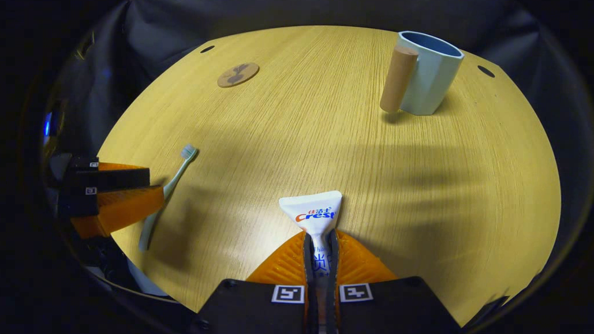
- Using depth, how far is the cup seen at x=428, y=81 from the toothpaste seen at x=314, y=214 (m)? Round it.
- The distance is about 0.18 m.
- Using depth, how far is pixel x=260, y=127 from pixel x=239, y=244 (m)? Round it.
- The distance is about 0.14 m.
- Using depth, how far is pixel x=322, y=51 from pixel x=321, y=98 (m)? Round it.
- The distance is about 0.17 m.
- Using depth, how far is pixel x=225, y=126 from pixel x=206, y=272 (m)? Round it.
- The distance is about 0.19 m.
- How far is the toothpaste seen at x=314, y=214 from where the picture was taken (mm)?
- It's roughly 136 mm from the lens.
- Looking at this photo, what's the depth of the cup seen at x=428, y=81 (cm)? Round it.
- About 13 cm from the camera.
